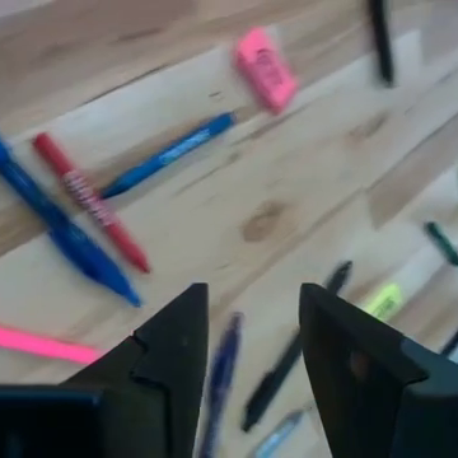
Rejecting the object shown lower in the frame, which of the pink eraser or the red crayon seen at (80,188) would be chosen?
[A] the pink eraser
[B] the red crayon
A

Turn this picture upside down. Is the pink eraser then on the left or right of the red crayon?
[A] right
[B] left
B

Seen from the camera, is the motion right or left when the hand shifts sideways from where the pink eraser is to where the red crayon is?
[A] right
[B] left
B

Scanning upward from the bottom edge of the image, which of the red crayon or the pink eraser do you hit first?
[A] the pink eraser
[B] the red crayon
B

